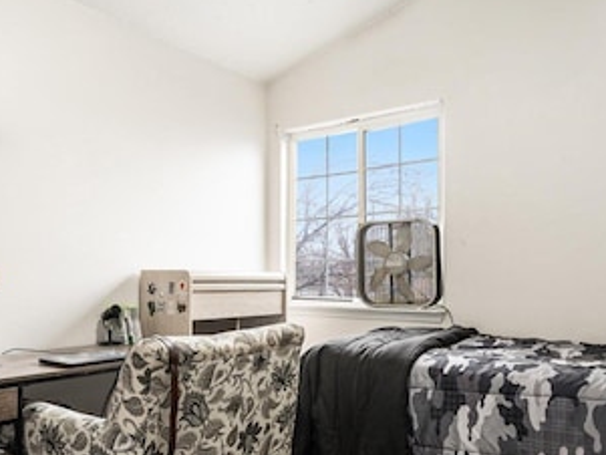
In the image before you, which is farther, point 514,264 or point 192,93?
point 192,93

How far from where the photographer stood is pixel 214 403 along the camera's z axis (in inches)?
71.8

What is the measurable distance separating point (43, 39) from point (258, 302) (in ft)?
5.69

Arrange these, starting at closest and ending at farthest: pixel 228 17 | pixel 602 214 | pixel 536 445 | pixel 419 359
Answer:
pixel 536 445 → pixel 419 359 → pixel 602 214 → pixel 228 17

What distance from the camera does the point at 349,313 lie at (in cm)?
355

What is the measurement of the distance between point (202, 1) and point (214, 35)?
32 cm

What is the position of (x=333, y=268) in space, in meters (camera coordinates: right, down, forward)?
(0.20, 0.28, 3.77)

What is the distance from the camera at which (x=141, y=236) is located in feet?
10.6

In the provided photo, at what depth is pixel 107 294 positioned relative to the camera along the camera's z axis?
3.03 meters

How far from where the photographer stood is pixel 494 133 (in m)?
3.13

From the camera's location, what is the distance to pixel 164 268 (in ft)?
10.9

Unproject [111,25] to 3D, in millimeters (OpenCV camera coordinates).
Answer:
(-1003, -1050, 3151)

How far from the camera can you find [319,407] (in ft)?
7.76

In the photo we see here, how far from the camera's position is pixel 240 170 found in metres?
3.86

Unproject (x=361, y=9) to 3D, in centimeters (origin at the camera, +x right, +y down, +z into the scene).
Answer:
(34, -124, 345)

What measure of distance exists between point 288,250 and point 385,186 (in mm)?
835

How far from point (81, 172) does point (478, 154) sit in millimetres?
2078

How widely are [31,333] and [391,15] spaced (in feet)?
8.67

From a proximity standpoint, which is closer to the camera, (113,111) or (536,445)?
(536,445)

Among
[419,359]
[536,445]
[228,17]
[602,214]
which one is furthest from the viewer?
[228,17]

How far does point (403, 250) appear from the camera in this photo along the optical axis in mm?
3200

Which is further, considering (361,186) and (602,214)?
(361,186)

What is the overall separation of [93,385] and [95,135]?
4.17 ft
